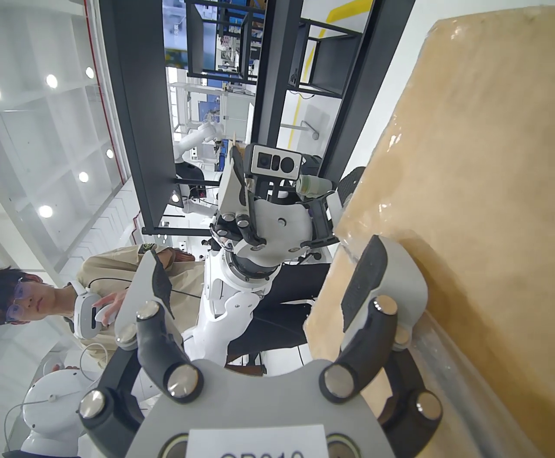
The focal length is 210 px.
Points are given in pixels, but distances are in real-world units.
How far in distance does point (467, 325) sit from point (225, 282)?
238 mm

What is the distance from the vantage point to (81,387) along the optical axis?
349 mm

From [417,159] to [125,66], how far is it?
563 millimetres

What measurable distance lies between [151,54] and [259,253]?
0.65 m

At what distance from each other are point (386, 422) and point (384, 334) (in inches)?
1.03

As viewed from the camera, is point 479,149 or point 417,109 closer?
point 479,149

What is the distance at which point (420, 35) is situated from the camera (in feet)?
0.86

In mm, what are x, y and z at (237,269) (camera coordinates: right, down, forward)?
(-39, 46, 234)

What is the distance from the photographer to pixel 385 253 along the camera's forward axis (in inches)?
3.41

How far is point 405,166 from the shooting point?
0.10 metres

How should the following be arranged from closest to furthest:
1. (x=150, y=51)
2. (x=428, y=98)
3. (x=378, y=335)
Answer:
1. (x=378, y=335)
2. (x=428, y=98)
3. (x=150, y=51)

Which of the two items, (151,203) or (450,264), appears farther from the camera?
(151,203)

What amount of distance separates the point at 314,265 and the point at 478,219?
0.79m

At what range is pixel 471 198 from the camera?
0.07m

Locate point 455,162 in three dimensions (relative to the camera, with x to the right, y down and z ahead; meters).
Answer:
(0.073, -0.026, 0.080)

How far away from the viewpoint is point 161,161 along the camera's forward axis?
2.096ft

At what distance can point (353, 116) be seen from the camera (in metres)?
0.73

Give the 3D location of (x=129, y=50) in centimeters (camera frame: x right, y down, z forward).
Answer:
(-30.0, -37.7, 40.8)

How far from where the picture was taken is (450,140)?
0.265 ft

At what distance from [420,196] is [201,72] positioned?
4.832ft

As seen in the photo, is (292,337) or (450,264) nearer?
(450,264)

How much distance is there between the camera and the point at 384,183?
0.12 m

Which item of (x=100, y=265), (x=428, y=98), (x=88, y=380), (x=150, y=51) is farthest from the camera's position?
(x=100, y=265)
